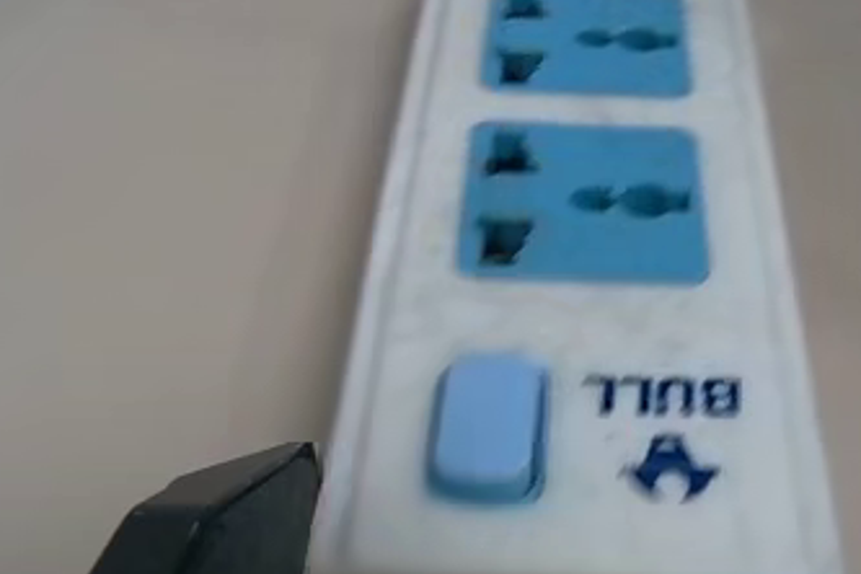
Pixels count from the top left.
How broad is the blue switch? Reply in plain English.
About 12 mm across.
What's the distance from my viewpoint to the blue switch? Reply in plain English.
It's about 112 mm away.
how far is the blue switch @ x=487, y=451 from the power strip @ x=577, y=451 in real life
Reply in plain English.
My estimate is 11 mm.
